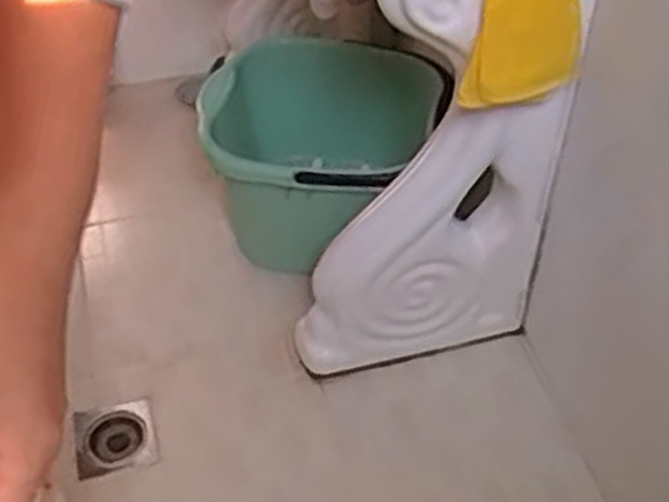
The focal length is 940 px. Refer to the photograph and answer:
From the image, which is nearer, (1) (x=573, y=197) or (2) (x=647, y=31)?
(2) (x=647, y=31)

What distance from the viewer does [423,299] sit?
4.156ft

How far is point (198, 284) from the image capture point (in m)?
1.41

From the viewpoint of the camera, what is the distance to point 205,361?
1337 millimetres

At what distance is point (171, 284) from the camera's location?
1.39m

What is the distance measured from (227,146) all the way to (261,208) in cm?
10.0

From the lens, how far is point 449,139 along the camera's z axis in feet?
3.68

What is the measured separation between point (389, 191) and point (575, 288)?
0.886 feet

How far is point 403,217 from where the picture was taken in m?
1.19

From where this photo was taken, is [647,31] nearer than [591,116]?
Yes

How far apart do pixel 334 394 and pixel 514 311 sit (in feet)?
0.91

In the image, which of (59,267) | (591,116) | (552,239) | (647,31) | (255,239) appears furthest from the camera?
(255,239)

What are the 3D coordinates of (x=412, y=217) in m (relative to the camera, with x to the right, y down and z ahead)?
(0.099, -0.042, 1.192)

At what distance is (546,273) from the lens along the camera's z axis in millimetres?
1242

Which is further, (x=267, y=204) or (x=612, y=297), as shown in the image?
(x=267, y=204)

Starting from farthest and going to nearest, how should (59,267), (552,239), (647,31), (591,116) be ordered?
(552,239)
(591,116)
(647,31)
(59,267)

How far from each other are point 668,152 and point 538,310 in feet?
1.13

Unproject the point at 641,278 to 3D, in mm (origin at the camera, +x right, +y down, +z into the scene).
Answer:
(354, 32, 1080)

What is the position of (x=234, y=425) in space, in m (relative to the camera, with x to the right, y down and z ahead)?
(-0.135, 0.236, 1.283)

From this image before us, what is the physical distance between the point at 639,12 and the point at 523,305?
45.6 cm

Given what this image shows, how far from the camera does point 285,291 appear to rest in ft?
4.78

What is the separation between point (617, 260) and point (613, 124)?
0.16 m

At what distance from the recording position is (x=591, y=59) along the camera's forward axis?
1066 mm
